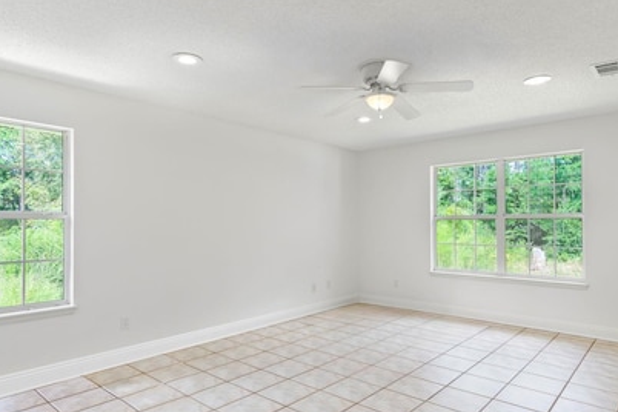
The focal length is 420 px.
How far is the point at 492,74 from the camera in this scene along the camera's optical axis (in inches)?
127

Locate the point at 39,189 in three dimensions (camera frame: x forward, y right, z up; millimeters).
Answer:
(3538, -2218, 130)

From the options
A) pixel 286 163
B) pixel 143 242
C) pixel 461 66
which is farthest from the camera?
pixel 286 163

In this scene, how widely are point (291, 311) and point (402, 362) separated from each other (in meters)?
2.04

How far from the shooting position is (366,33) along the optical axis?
8.39ft

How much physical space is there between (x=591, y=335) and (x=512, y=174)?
6.59ft

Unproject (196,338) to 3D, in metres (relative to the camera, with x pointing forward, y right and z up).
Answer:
(4.38, -1.17, -1.39)

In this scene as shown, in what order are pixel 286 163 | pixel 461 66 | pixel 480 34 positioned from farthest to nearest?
pixel 286 163 > pixel 461 66 > pixel 480 34

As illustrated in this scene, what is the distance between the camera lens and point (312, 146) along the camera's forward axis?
5.85 metres

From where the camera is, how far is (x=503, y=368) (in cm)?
349

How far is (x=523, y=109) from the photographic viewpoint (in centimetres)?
420

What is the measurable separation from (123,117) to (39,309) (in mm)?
1790

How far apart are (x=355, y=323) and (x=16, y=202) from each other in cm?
370

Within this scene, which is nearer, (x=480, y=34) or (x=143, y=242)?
(x=480, y=34)

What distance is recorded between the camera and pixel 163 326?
415cm

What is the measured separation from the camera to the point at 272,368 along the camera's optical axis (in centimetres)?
361

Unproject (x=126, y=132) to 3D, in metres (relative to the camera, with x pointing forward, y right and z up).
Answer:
(3.96, -1.69, 0.68)

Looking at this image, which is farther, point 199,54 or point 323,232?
point 323,232

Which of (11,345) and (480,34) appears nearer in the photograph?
(480,34)

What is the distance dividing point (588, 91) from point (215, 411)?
13.2 feet

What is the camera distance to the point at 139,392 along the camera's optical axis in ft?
10.4

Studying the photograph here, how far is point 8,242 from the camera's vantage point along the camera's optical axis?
3.37 metres

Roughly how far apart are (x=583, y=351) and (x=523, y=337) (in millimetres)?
594
